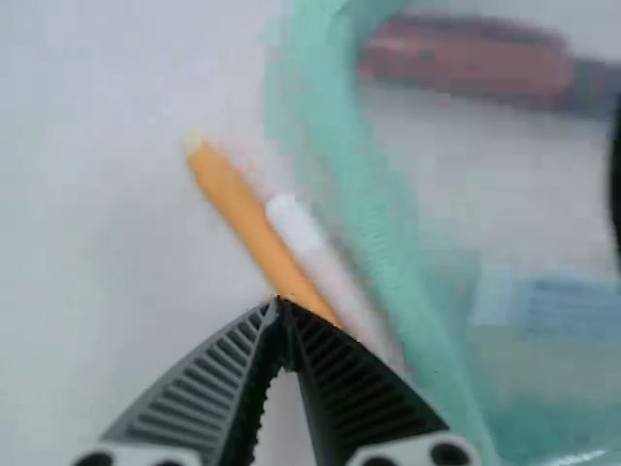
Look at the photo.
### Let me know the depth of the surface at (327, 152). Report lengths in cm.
11 centimeters

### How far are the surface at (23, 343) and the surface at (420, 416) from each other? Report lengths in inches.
5 inches

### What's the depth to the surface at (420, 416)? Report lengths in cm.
9 centimeters

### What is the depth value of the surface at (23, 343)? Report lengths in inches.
6 inches

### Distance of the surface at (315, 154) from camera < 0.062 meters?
No

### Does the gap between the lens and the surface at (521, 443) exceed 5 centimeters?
Yes

